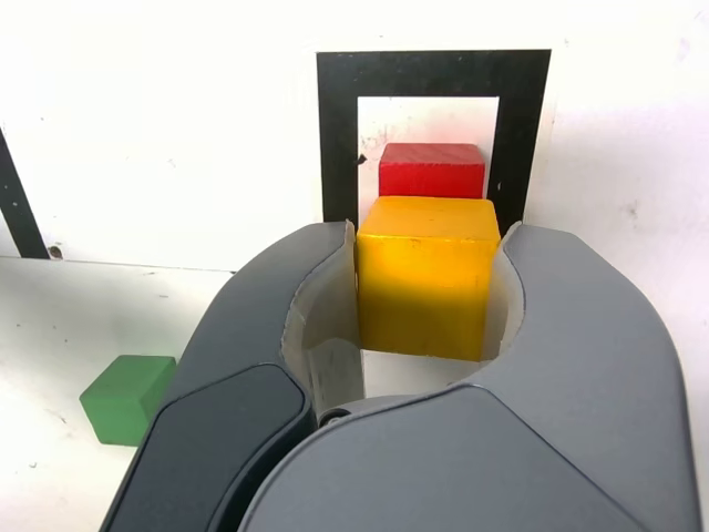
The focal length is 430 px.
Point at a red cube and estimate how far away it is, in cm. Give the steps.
Location: (437, 171)
Edge pixels: (379, 168), (484, 171)
Size in the image = sqrt((484 - 379)^2 + (171 - 168)^2) = 105 px
Physical size ≈ 3.9 cm
Distance = focal length * physical size / size in the image = 430 * 3.9 / 105 = 16.0 cm
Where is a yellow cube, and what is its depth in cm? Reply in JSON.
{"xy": [424, 248], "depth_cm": 11.7}
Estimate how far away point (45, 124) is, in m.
0.220
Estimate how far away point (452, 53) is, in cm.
18.0
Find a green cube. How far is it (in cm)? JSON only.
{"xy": [122, 401], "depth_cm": 24.6}
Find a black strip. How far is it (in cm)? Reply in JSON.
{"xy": [511, 74], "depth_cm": 18.1}
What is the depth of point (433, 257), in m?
0.117
